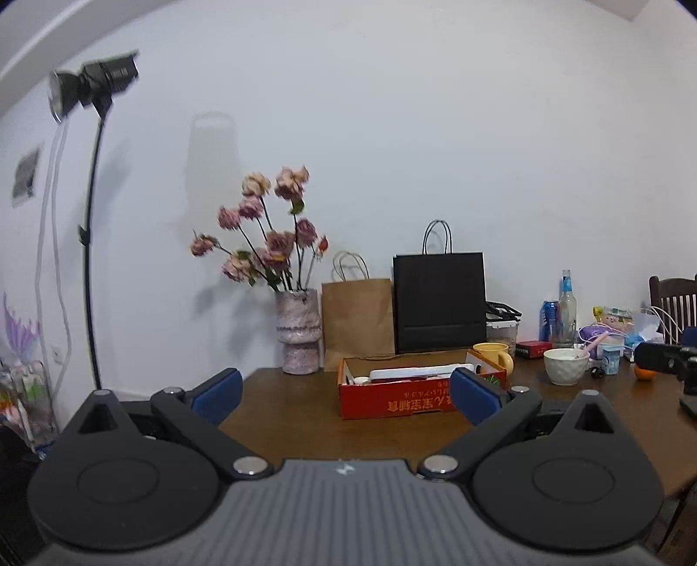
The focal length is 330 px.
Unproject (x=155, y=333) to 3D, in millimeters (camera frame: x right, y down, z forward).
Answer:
(-722, 159, 1061)

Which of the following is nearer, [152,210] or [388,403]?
[388,403]

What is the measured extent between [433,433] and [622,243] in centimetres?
109.6

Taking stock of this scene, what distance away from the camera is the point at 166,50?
103.5 centimetres

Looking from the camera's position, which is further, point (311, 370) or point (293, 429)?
point (311, 370)

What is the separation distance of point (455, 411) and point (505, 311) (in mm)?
474

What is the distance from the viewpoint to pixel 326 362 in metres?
0.943

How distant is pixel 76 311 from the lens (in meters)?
1.096

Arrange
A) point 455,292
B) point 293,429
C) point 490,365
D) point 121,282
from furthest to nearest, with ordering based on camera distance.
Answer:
point 121,282, point 455,292, point 490,365, point 293,429

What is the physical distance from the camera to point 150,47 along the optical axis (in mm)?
1042

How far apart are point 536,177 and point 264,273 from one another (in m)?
0.951

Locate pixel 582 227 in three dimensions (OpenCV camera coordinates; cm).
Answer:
(84.2, -22.8, 93.1)

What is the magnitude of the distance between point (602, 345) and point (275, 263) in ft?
2.892

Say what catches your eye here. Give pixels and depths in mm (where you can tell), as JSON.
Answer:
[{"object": "dark wooden tabletop", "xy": [296, 414], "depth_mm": 611}, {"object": "dark wooden chair", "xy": [673, 301]}, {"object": "plain white wall", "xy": [436, 131], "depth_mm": 965}, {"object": "studio lamp", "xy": [94, 85]}, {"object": "red cardboard box", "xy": [394, 399], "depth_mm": 572}]

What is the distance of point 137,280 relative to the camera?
41.80 inches

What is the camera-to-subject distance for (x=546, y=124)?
929 millimetres

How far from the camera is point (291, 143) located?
100.3cm

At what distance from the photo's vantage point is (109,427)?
0.238 feet
